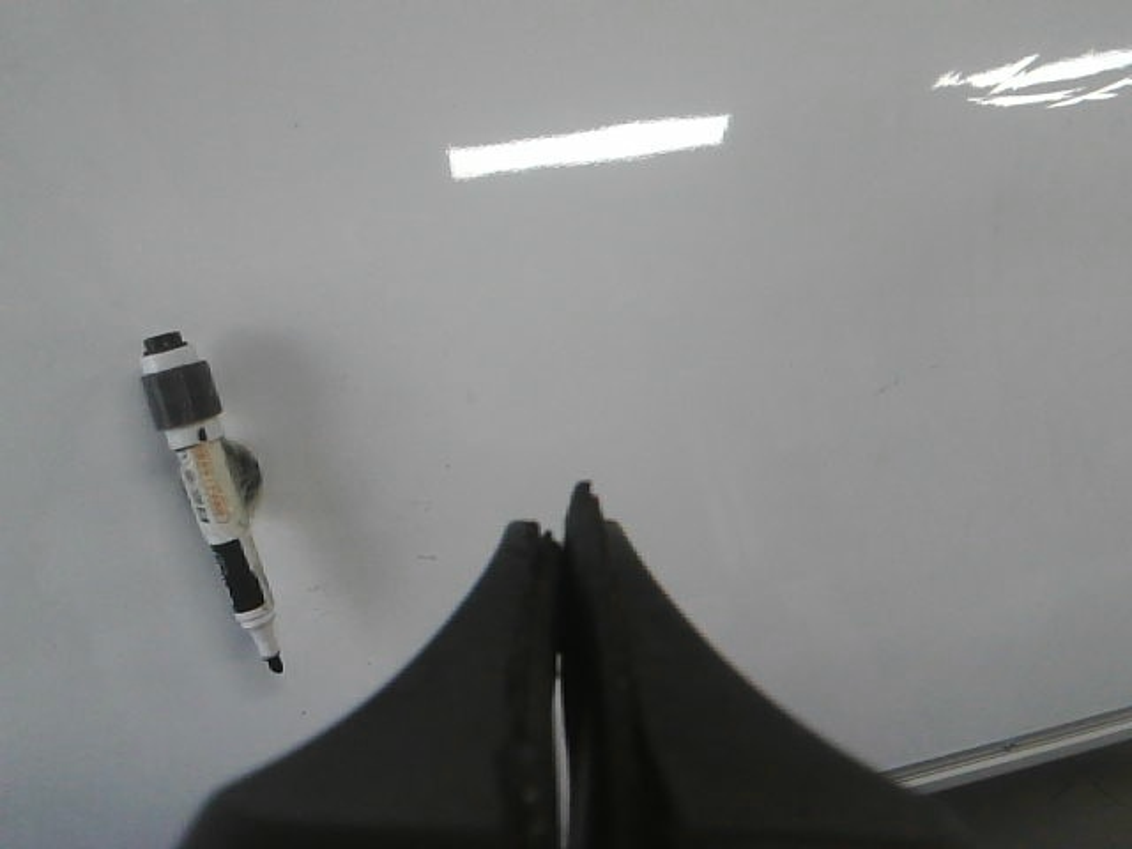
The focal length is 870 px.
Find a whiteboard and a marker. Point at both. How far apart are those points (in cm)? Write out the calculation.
Whiteboard: at (823, 345), depth ~ 38.9 cm
Marker: at (179, 384), depth ~ 31.8 cm
Gap across the image ~ 25.6 cm
Depth gap = 38.9 - 31.8 = 7.1 cm
Total distance = sqrt(gap across the image**2 + depth gap**2) = sqrt(25.6**2 + 7.1**2) = 26.6 cm
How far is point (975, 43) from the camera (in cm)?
37.9
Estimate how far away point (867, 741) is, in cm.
43.3
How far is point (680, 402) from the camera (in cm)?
38.2
